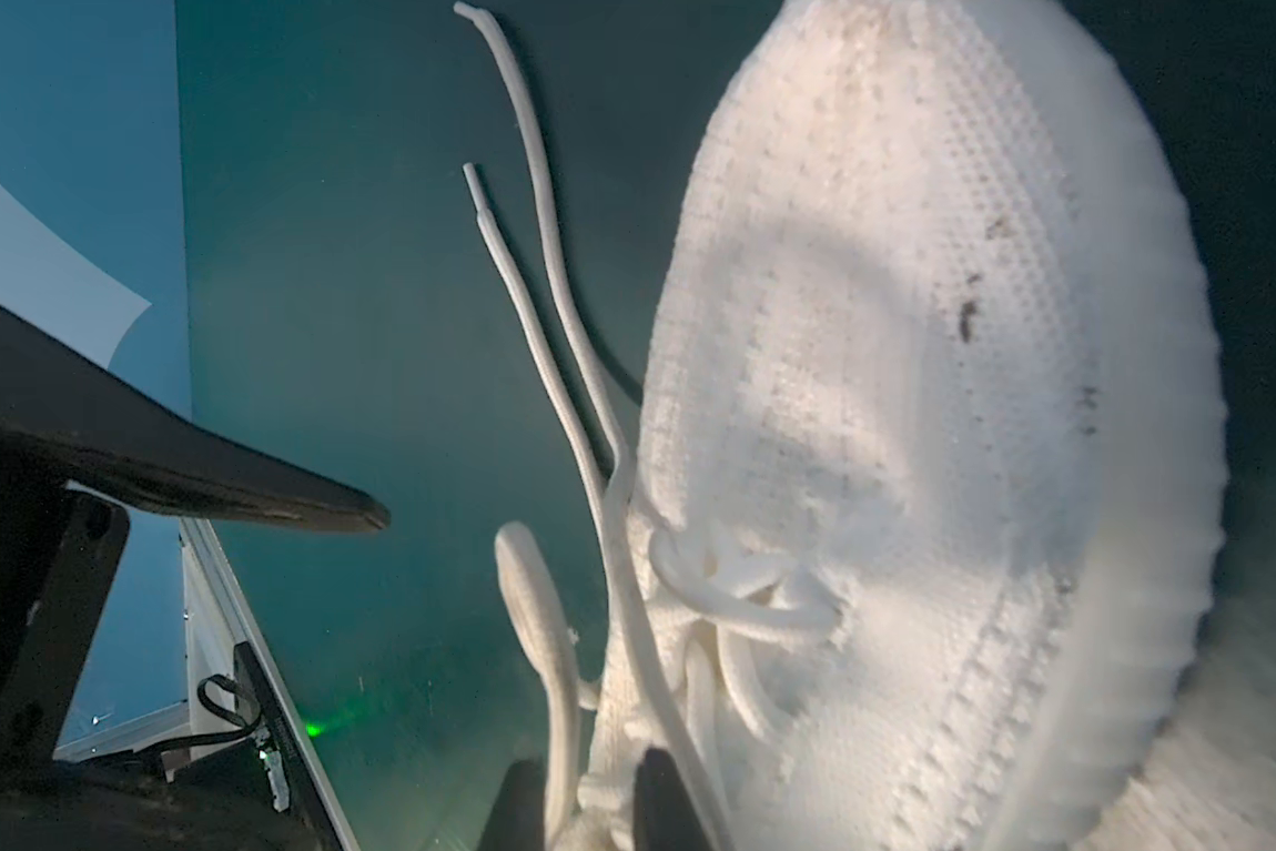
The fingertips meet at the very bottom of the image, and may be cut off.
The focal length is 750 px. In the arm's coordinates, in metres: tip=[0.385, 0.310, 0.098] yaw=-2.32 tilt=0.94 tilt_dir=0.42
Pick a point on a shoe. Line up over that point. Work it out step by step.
Shoe: pixel (905, 512)
Spot straight below the gripper: (773, 676)
Gap right in the picture ≈ 0.015 m
Gap up in the picture ≈ 0.028 m
Picture right, in the arm's axes = (cos(yaw), sin(yaw)) = (cos(-2.32), sin(-2.32)) = (-0.681, -0.732)
Picture up, in the arm's axes = (-sin(yaw), cos(yaw)) = (0.732, -0.681)
Move = gap right * picture right + gap up * picture up = 0.015 * (-0.681, -0.732) + 0.028 * (0.732, -0.681) = (0.010, -0.030) m
Goal = tip + move = (0.385, 0.310) + (0.010, -0.030) = (0.395, 0.280) m
Length of the move = sqrt(0.010^2 + (-0.030)^2) = 0.032 m
Already lined up (within 0.02 m)? 0.032 >= 0.02, so no
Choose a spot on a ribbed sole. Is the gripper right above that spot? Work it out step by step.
Ribbed sole: pixel (1142, 599)
Spot straight below the gripper: (773, 676)
Gap right in the picture ≈ 0.042 m
Gap up in the picture ≈ 0.020 m
Picture right, in the arm's axes = (cos(yaw), sin(yaw)) = (cos(-2.32), sin(-2.32)) = (-0.681, -0.732)
Picture up, in the arm's axes = (-sin(yaw), cos(yaw)) = (0.732, -0.681)
Move = gap right * picture right + gap up * picture up = 0.042 * (-0.681, -0.732) + 0.020 * (0.732, -0.681) = (-0.014, -0.044) m
Goal = tip + move = (0.385, 0.310) + (-0.014, -0.044) = (0.371, 0.266) m
Length of the move = sqrt((-0.014)^2 + (-0.044)^2) = 0.046 m
Lined up (within 0.02 m)? 0.046 >= 0.02, so no
